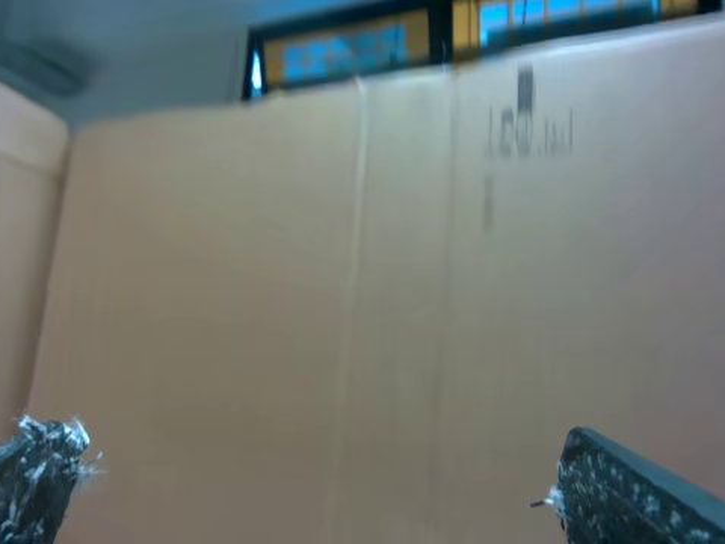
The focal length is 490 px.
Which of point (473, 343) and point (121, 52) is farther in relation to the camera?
point (121, 52)

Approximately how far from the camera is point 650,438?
1.903 feet

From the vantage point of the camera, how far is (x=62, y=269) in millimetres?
960

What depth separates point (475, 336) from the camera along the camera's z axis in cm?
66.4

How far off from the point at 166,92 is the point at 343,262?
274.2cm

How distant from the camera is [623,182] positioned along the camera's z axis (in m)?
0.634

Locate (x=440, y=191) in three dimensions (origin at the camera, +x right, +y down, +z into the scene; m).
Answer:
(0.110, -0.116, 0.712)

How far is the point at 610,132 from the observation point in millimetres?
649

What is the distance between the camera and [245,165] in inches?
33.06

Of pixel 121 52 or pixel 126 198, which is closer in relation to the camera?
pixel 126 198

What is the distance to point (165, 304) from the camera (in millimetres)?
853

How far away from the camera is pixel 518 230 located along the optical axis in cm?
66.7

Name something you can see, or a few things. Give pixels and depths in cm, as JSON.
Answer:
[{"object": "cardboard wall", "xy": [299, 304], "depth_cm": 76.0}]

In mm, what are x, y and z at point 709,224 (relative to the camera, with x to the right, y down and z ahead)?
(400, -55, 596)

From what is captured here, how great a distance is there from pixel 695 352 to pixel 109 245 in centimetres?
94.7

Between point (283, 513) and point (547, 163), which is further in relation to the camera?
point (283, 513)

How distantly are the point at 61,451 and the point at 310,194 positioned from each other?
719 mm

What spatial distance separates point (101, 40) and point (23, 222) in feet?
8.577
